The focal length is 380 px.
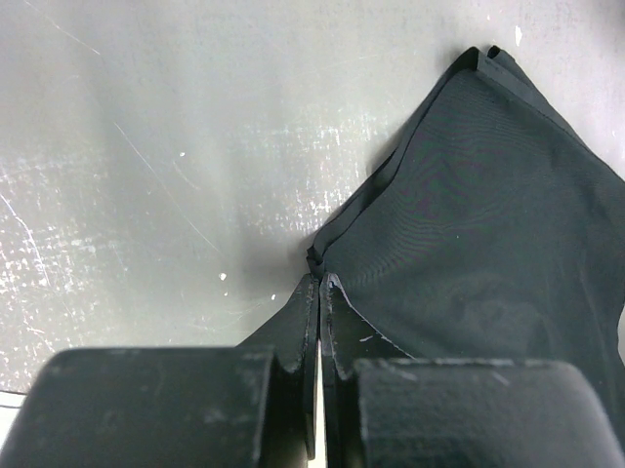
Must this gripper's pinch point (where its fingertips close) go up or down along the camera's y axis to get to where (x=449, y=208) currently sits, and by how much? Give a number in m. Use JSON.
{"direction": "up", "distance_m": 0.030}

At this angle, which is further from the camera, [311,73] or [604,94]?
[604,94]

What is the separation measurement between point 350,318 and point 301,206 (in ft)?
0.19

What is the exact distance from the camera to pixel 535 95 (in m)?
0.17

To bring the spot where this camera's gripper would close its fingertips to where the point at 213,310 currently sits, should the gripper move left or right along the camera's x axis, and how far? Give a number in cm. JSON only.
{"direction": "left", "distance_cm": 4.0}

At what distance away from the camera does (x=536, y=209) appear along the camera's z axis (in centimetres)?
18.0

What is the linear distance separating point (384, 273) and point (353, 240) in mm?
20

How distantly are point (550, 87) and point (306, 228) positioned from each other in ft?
0.42

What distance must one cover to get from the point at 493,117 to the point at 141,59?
13.7cm

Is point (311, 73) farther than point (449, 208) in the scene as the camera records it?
No

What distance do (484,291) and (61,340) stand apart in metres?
0.17

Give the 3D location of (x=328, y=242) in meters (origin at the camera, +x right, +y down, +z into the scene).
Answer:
(0.004, 0.003, 0.150)

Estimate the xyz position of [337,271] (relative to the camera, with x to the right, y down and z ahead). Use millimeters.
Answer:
(8, 15, 152)

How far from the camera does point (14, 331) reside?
0.12 metres

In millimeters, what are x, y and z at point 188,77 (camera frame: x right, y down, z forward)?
(-41, -51, 122)

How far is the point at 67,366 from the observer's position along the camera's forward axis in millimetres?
34

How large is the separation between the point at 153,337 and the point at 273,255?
0.171 ft

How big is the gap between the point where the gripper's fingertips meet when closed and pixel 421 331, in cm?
5.5

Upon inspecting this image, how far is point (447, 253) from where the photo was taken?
0.545 feet

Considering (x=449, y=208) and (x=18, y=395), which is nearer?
(x=18, y=395)

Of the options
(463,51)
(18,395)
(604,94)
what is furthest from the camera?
(604,94)

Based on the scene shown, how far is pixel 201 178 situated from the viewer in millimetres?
130

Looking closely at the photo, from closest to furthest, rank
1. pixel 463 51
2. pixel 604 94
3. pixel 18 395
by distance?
1. pixel 18 395
2. pixel 463 51
3. pixel 604 94

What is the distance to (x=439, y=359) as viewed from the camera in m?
0.03

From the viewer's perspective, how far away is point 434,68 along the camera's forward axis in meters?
0.15

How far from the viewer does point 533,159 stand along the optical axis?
174 millimetres

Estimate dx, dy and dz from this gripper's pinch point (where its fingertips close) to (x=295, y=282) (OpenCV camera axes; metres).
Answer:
(-0.010, 0.000, 0.001)
